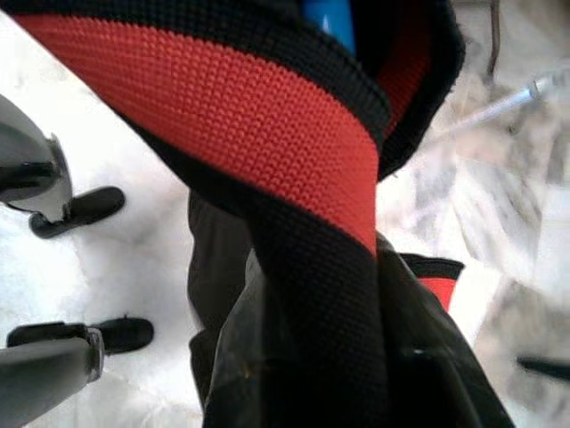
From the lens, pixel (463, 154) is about 42.0 inches away.
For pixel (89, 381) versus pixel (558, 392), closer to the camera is pixel (89, 381).
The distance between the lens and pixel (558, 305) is 40.1 inches.
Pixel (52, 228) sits 28.2 inches from the camera.
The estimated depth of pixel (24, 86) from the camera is 31.7 inches.
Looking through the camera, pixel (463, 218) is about 40.1 inches away.
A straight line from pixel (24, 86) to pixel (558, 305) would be 58.5 inches long.
